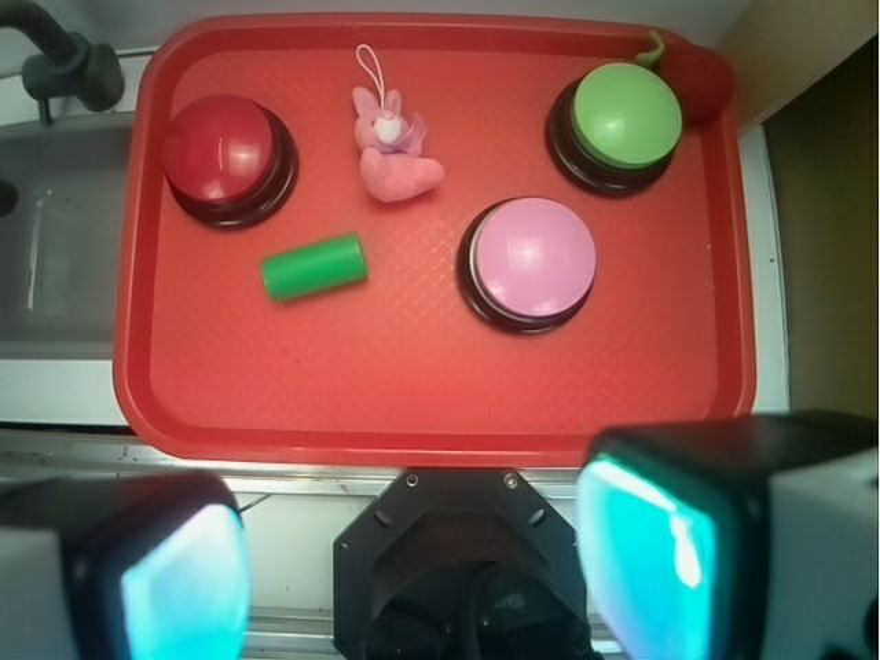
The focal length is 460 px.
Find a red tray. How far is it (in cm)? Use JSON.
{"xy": [413, 398], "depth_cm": 29.4}
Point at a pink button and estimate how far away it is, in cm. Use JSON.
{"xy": [532, 260], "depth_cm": 26.6}
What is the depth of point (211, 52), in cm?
31.2
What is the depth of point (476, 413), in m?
0.293
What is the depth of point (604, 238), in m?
0.303
